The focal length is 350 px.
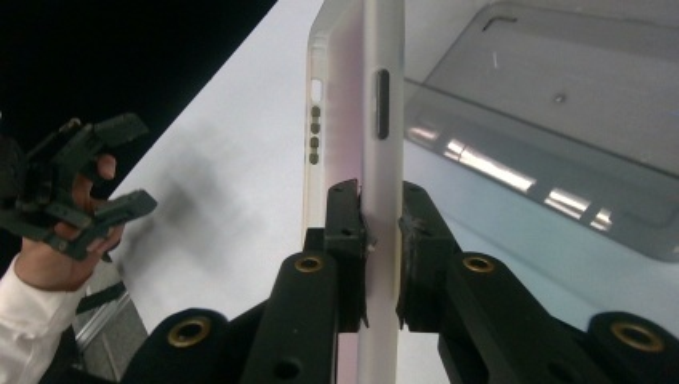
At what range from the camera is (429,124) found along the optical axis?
1.002 feet

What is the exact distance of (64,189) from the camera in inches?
11.98

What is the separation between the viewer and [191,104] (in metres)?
0.49

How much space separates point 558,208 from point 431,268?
0.670ft

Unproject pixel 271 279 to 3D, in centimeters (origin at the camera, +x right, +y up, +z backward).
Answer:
(-6.0, -7.8, -31.0)

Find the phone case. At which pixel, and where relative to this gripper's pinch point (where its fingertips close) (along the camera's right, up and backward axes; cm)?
(377, 120), offset (0.0, 2.3, 3.2)

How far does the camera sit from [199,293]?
0.34m

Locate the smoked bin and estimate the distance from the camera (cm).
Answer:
[561,103], 26.3 cm

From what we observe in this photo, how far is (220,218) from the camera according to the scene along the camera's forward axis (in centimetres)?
37.0

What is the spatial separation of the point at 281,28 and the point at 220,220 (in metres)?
0.28

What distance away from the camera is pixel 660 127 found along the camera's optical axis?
228mm

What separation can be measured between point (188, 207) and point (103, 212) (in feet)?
0.43

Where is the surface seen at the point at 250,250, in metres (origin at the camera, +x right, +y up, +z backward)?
(-0.085, -0.057, -0.334)

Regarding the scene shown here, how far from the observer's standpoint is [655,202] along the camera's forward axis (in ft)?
0.69

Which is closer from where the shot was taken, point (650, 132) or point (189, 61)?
point (650, 132)

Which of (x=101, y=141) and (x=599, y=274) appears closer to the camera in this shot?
(x=599, y=274)

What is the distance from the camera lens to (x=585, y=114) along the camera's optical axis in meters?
0.25

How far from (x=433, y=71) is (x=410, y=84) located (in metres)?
0.02

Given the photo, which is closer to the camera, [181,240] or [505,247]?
[505,247]
